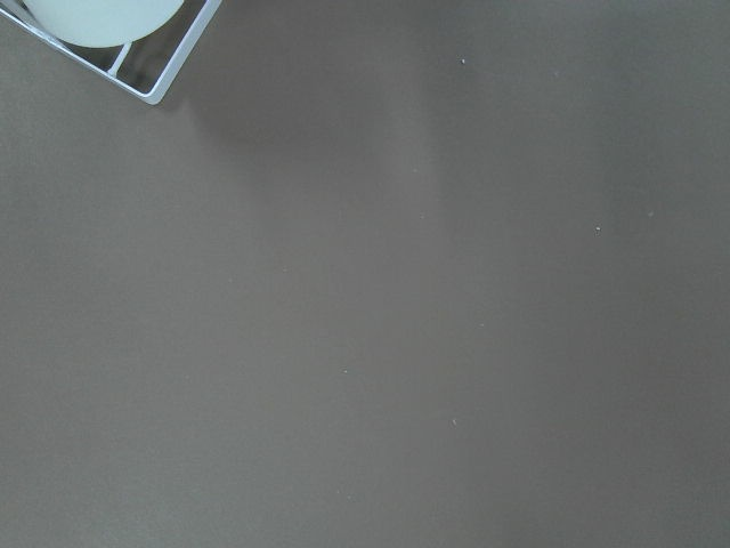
Question: What's the camera depth reading for the spot at pixel (x=221, y=158), in inches?
Answer: I'd estimate 12.4 in.

Question: Calculate the distance from the spot at pixel (x=221, y=158) to the spot at pixel (x=293, y=307). Give it in inches.
Answer: 3.9 in

Question: I'm wondering how far the spot at pixel (x=245, y=186) is from the spot at pixel (x=316, y=394). Give it in inches.
Answer: Around 5.2 in, point to point.

Question: Quick one: depth of the spot at pixel (x=316, y=394), in inches?
Answer: About 12.6 in.

Question: Looking at this photo, what's the depth of the spot at pixel (x=211, y=130), in inches?
Answer: Its depth is about 12.4 in.

Question: What distance separates the spot at pixel (x=298, y=289) from the camera, in inches?
Answer: Approximately 12.6 in.

Question: Let me know the depth of the spot at pixel (x=509, y=293). Give it in inches.
Answer: It's 13.0 in away.

